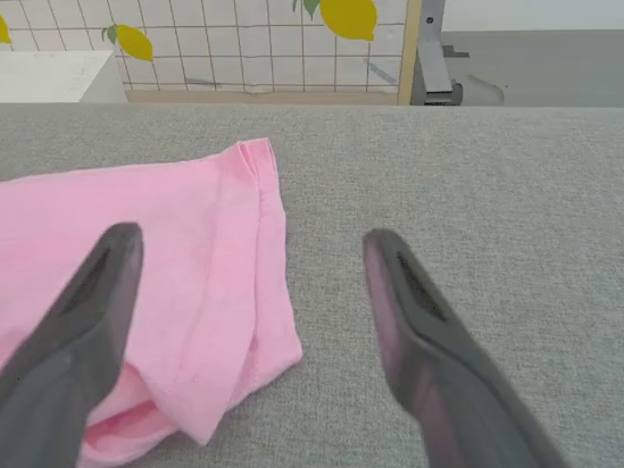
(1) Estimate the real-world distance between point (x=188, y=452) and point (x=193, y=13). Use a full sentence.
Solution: The Euclidean distance from point (x=188, y=452) to point (x=193, y=13) measures 73.4 centimetres.
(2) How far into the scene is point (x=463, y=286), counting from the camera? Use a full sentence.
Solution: Along the camera's viewing axis, point (x=463, y=286) is 24.3 centimetres out.
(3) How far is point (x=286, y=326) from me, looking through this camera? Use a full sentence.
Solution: From where the picture was taken, point (x=286, y=326) is about 22.2 centimetres away.
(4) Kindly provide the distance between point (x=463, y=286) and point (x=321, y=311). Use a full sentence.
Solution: Point (x=463, y=286) and point (x=321, y=311) are 5.9 centimetres apart.
